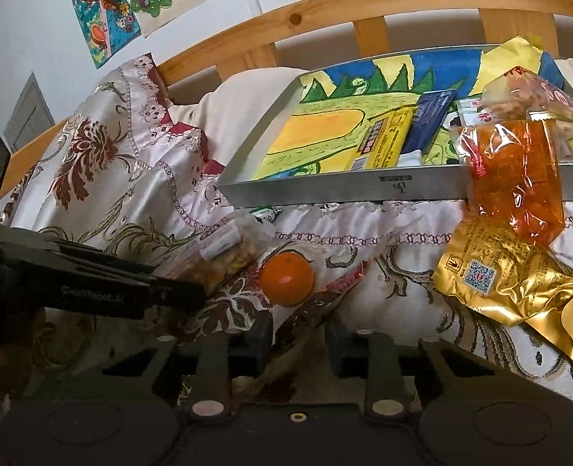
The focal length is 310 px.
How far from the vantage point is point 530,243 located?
0.12 metres

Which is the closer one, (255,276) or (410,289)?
(410,289)

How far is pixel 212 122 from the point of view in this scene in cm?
42.1

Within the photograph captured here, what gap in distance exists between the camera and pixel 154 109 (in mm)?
481

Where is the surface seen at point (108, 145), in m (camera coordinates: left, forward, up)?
(0.267, 0.390, 0.133)

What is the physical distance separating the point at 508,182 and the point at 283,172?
22.9 centimetres

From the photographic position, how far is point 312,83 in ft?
1.39

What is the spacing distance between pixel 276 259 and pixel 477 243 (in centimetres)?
12.1

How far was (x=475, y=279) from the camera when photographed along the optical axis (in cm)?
11.4

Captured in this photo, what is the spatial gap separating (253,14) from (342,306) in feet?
1.78

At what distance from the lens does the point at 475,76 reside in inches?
11.23

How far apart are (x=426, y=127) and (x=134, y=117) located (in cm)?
44.6

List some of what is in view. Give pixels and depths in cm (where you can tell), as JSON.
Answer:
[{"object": "gold pouch", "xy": [500, 279], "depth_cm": 11.0}, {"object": "orange bag", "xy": [517, 177], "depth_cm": 13.8}, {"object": "dark wrapped snack", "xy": [320, 308]}, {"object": "tangerine", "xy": [287, 279], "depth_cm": 18.4}]

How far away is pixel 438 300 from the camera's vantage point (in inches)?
5.74

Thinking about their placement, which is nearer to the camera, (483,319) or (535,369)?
(535,369)

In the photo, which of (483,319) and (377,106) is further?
(377,106)

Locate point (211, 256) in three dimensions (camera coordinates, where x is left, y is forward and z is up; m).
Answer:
(0.055, 0.217, -0.017)

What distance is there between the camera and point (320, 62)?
1.426 feet
